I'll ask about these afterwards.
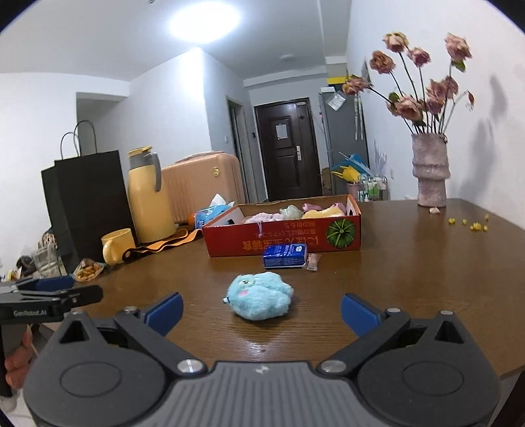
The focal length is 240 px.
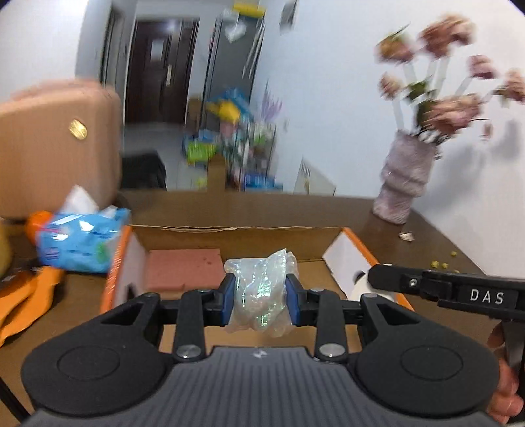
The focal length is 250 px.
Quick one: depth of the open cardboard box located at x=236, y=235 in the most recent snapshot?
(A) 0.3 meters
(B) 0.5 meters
(A) 0.3 meters
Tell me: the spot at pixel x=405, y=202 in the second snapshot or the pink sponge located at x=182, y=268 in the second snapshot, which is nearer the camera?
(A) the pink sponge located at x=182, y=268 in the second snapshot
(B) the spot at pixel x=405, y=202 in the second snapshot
(A) the pink sponge located at x=182, y=268 in the second snapshot
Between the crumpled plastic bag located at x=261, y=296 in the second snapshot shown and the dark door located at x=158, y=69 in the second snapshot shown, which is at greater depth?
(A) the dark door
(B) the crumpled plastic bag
(A) the dark door
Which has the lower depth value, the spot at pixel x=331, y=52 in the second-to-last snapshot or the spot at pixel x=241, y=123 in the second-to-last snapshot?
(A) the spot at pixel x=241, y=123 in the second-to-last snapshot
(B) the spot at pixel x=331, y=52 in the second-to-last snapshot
(B) the spot at pixel x=331, y=52 in the second-to-last snapshot
